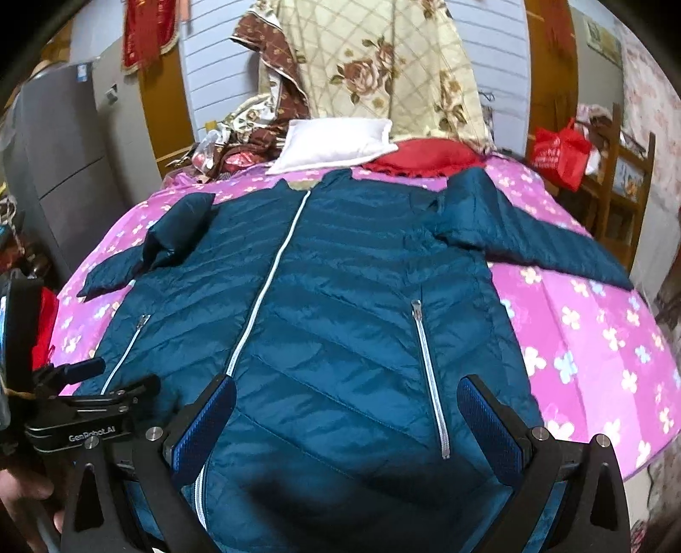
Depth of the spot at column 180, row 364 from the viewer? Round it.
Answer:
Its depth is about 9 inches.
Depth of the spot at column 543, row 417 from the viewer? Round it.
Answer:
Its depth is about 7 inches.
Depth of the spot at column 176, row 112 from the viewer? Round it.
Answer:
Its depth is about 38 inches.
Depth of the spot at column 441, row 112 from the viewer? Round it.
Answer:
Its depth is about 34 inches.
Depth of the spot at column 311, row 163 from the viewer? Round it.
Answer:
Its depth is about 31 inches.
Depth of the spot at column 508, row 126 from the viewer? Round it.
Answer:
Its depth is about 37 inches.
Please verify whether the lens is less than 37 inches from the spot at column 231, row 197. Return a boolean.
Answer:
True
What's the straight distance from the spot at column 441, row 112 over to the spot at column 508, row 126? Round it.
Answer:
Straight line: 18 inches.
